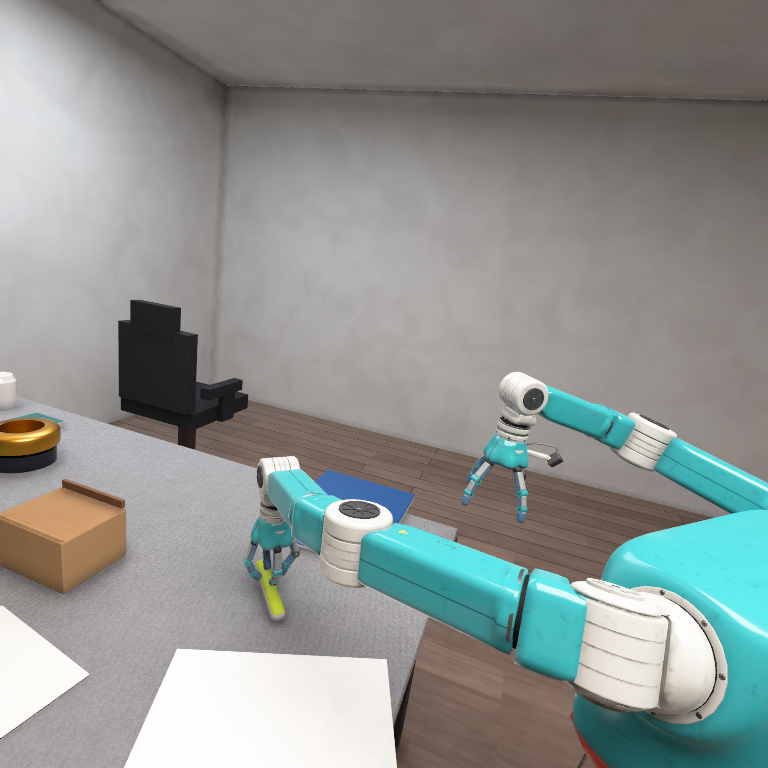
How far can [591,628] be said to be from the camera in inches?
17.04

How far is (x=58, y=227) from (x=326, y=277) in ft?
6.099

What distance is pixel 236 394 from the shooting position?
8.972ft

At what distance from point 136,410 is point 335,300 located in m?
1.909

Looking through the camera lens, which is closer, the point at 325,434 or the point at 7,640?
the point at 7,640

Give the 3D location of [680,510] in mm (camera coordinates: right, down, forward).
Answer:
(2175, 928, 3316)

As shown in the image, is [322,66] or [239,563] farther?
[322,66]

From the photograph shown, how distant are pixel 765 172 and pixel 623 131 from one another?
0.880 metres

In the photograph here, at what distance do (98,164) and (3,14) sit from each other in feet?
2.553

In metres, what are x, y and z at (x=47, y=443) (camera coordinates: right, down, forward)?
(-0.931, 0.165, 1.250)

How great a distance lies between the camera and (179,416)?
235.6cm

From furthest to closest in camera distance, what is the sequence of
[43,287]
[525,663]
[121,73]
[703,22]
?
[121,73], [43,287], [703,22], [525,663]

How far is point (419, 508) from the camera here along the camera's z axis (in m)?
2.817

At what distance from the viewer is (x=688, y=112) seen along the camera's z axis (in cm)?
286.8

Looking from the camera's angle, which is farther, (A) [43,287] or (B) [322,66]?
(B) [322,66]

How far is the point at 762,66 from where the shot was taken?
93.75 inches

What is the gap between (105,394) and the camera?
10.893 feet

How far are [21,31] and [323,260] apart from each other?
7.132 ft

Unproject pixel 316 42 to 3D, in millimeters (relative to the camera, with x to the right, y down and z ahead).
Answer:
(-422, -2133, 2824)

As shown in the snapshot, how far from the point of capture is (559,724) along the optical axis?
5.047 ft

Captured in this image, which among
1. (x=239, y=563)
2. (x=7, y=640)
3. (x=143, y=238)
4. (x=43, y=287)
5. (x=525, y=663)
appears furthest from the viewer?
(x=143, y=238)

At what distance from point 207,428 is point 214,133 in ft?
8.097

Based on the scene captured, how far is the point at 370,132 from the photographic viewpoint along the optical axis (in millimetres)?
3513
